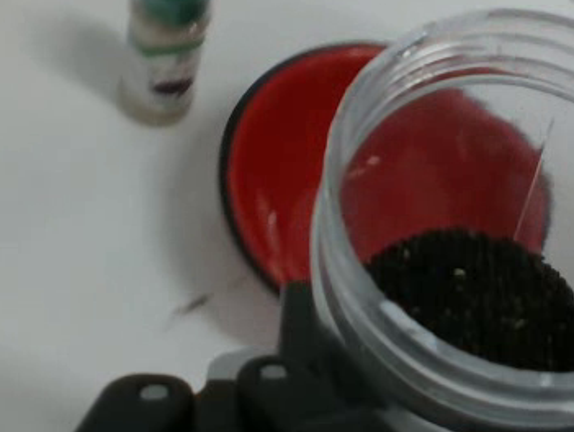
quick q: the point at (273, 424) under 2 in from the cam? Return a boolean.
False
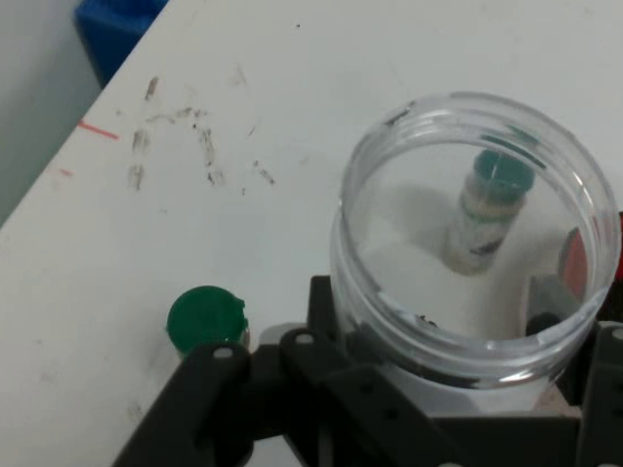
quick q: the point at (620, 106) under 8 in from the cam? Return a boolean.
False
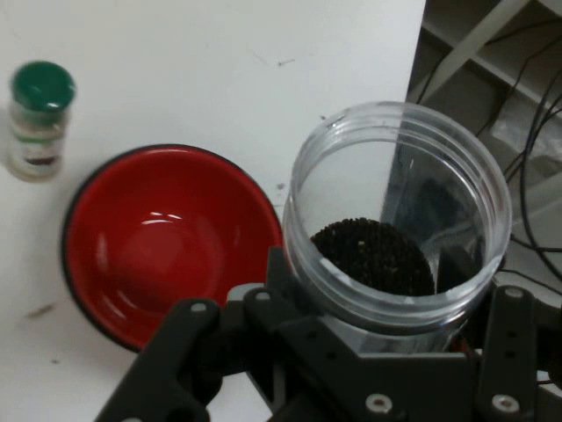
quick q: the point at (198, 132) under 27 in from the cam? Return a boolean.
True
